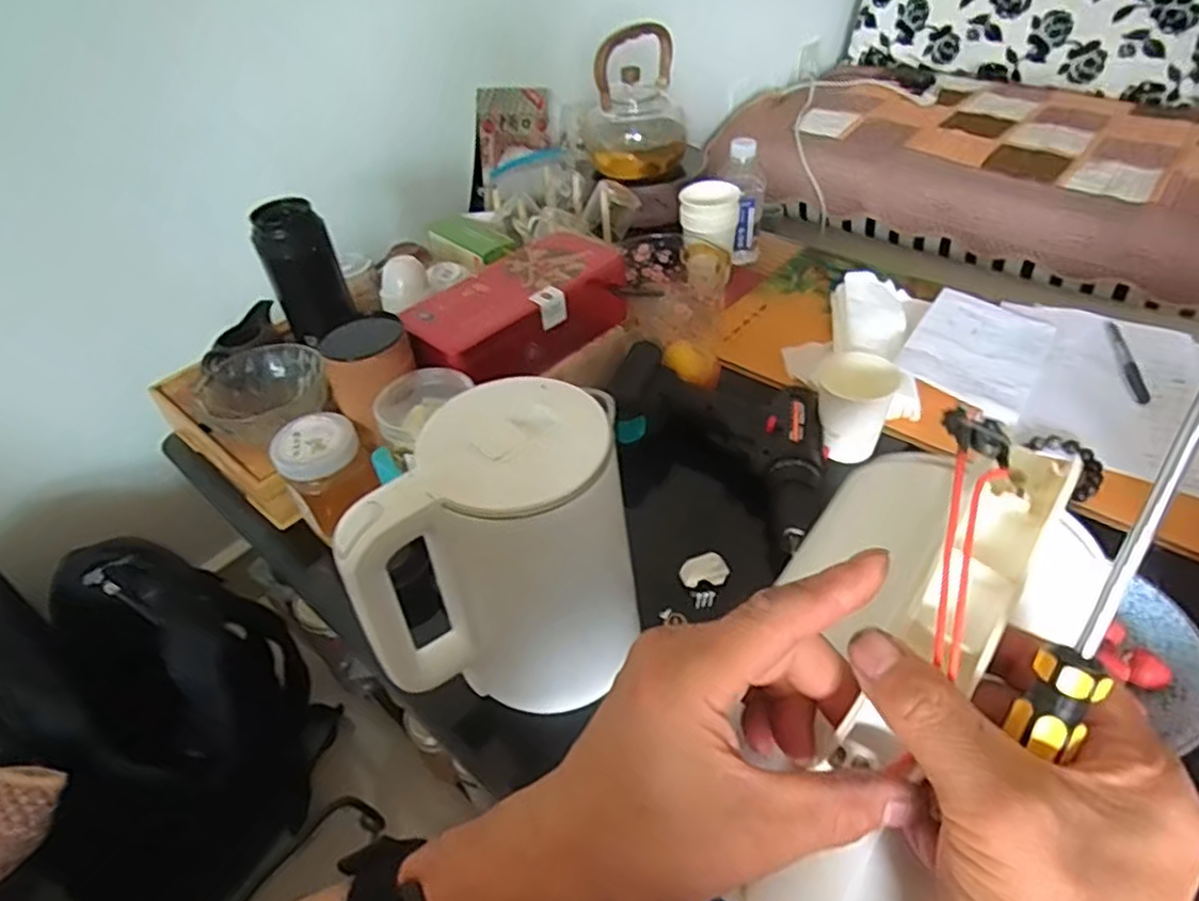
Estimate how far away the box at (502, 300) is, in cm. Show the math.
Endpoints: (418, 363), (622, 252)
True size ≈ 23.2 cm
Size in pixels = sqrt((622 - 418)^2 + (363 - 252)^2) = 232 px
Focal length ≈ 720 px
Depth = focal length * true size / size in pixels = 720 * 23.2 / 232 = 72.0 cm
